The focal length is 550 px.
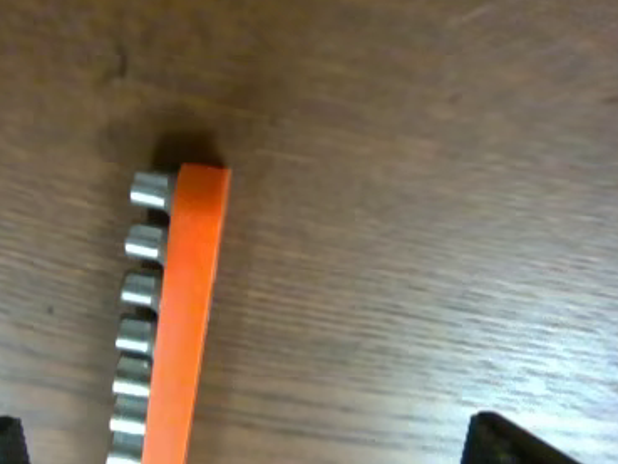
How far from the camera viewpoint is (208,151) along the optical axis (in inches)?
4.78

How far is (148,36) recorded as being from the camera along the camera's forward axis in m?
0.111

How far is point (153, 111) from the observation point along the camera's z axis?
117 millimetres

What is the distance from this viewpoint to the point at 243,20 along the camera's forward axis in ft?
0.367

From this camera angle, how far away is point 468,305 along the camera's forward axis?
14.4cm

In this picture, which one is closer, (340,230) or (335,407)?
(340,230)

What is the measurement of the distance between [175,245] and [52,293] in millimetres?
43

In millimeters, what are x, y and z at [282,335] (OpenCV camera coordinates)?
(-7, 27, 143)

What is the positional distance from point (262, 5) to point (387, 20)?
0.085 ft

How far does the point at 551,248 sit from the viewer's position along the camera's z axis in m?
0.140

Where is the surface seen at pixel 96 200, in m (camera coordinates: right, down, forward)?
(-0.050, -0.007, 0.123)

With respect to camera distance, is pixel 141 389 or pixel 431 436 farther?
pixel 431 436

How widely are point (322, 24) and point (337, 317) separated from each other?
0.232 feet

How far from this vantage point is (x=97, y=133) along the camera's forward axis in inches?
4.61

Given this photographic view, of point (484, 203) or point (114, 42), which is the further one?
point (484, 203)

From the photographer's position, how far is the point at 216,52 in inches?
4.47

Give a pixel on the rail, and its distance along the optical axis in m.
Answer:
(173, 350), 0.120 m

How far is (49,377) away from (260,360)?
0.058 meters
